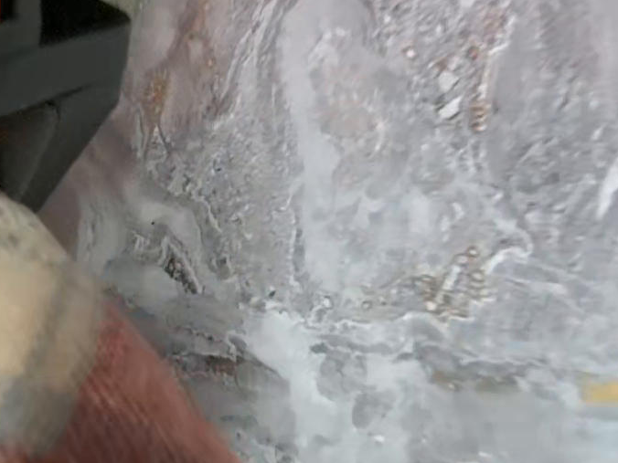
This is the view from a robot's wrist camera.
<question>What's the depth to the point at (x=484, y=462)? Answer in a sentence.</question>
<answer>It's about 0.140 m away.</answer>
<question>What's the depth to the point at (x=335, y=304)? Answer in a sentence.</question>
<answer>It's about 0.157 m away.</answer>
<question>What's the depth to the point at (x=430, y=203)? Answer in a sentence.</question>
<answer>It's about 0.157 m away.</answer>
<question>What's the depth to the point at (x=531, y=296)? Answer in a sentence.</question>
<answer>It's about 0.147 m away.</answer>
